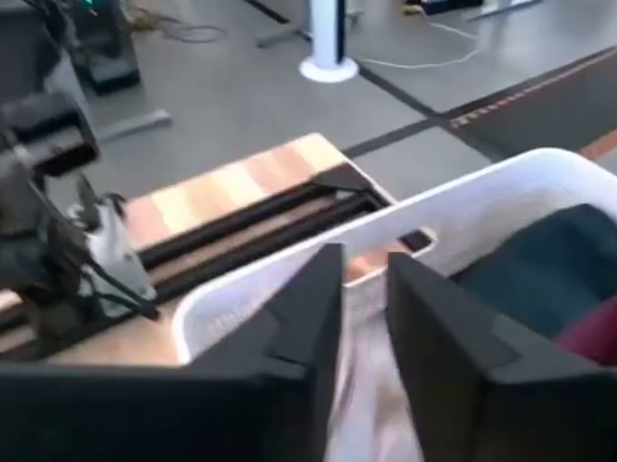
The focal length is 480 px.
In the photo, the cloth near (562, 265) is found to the right of the gripper.
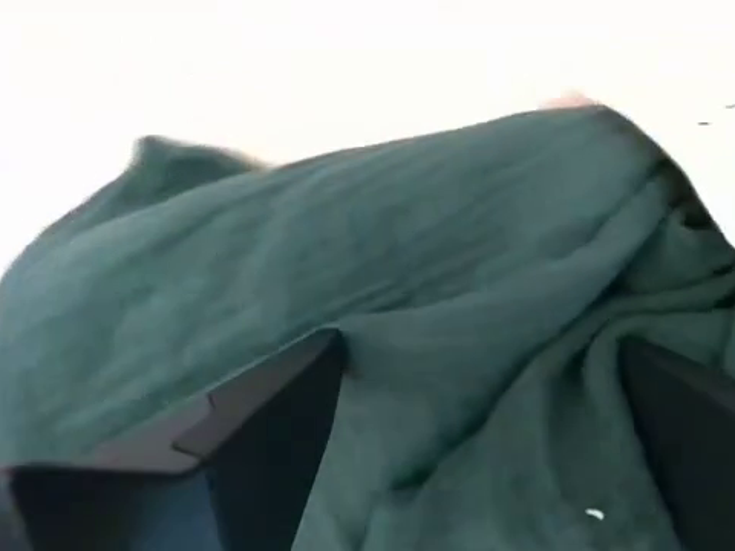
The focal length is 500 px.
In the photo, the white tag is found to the right of the gripper.
